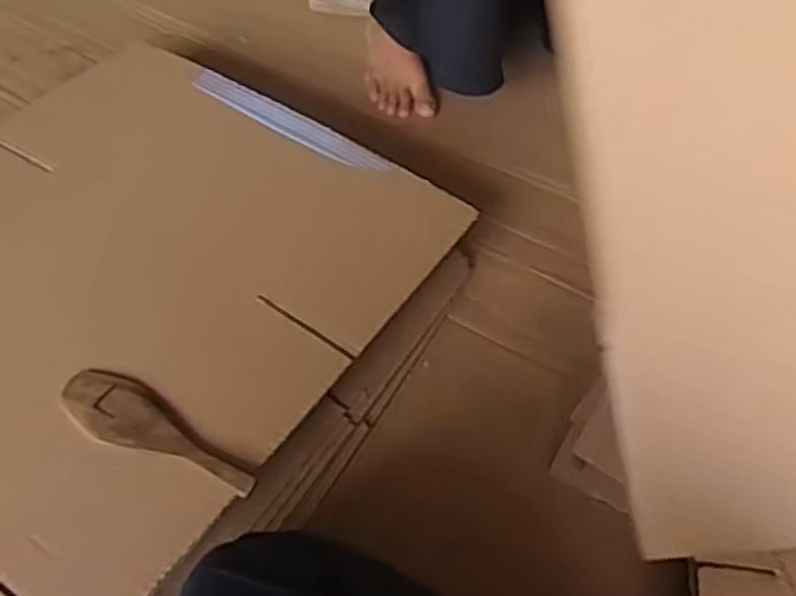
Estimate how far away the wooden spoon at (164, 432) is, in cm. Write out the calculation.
Edge pixels: (60, 398), (254, 476)
Actual span parallel to the image plane ≈ 17.5 cm
Span in the image = √((254 - 60)² + (476 - 398)²) = 209 px
Focal length ≈ 830 px
Distance from the camera = focal length · actual span / span in the image = 830 · 17.5 / 209 = 69.5 cm
